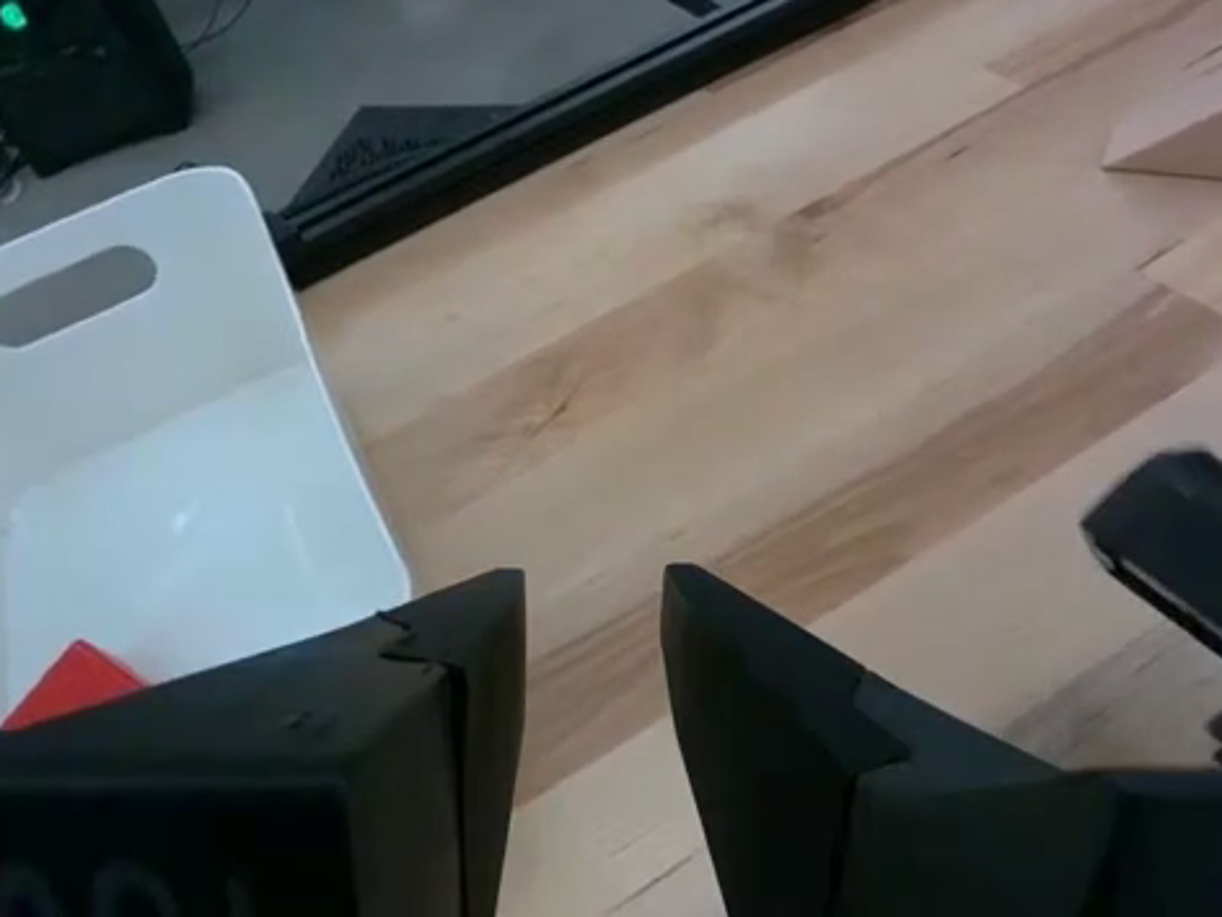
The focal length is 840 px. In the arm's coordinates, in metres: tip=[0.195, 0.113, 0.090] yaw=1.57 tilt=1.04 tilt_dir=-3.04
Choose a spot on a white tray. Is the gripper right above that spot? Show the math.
White tray: at (68, 506)
Where the gripper would land: (640, 834)
Error right in the picture ≈ -0.189 m
Error up in the picture ≈ 0.117 m
Picture right, in the arm's axes = (cos(yaw), sin(yaw)) = (cos(1.57), sin(1.57)) = (0.001, 1.000)
Picture up, in the arm's axes = (-sin(yaw), cos(yaw)) = (-1.000, 0.001)
Move = error right × picture right + error up × picture up = -0.189 × (0.001, 1.000) + 0.117 × (-1.000, 0.001) = (-0.117, -0.189) m
New position = tip + move = (0.195, 0.113) + (-0.117, -0.189) = (0.078, -0.076) m
Length of the move = √((-0.117)² + (-0.189)²) = 0.222 m
Lined up (within 0.02 m)? 0.222 ≥ 0.02, so no
